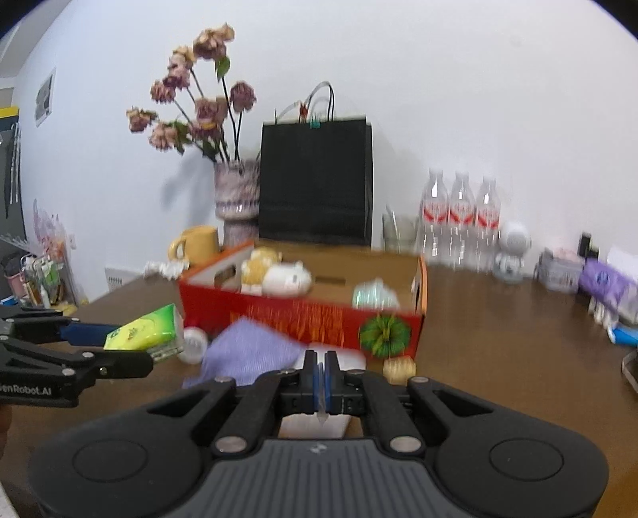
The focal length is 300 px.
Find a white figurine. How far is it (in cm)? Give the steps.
Pixel: (284, 279)
Edge pixels: (262, 281), (311, 278)
Apparent size = √((311 − 262)² + (281 − 278)²) = 49 px
True size ≈ 8.2 cm
Depth = focal length × true size ÷ apparent size = 300 × 8.2 ÷ 49 = 50.2 cm
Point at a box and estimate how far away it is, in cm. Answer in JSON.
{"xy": [324, 317], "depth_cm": 33.3}
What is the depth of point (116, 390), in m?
0.27
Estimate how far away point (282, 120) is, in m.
0.64
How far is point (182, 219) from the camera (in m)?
0.92
